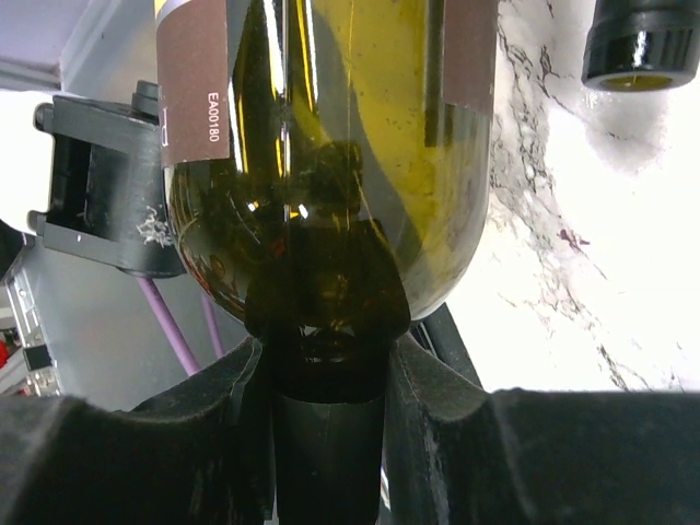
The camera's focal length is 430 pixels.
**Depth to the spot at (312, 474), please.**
11.0 cm

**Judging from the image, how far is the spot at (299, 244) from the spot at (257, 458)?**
5.0 cm

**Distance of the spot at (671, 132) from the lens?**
18.7 cm

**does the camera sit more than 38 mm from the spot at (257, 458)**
yes

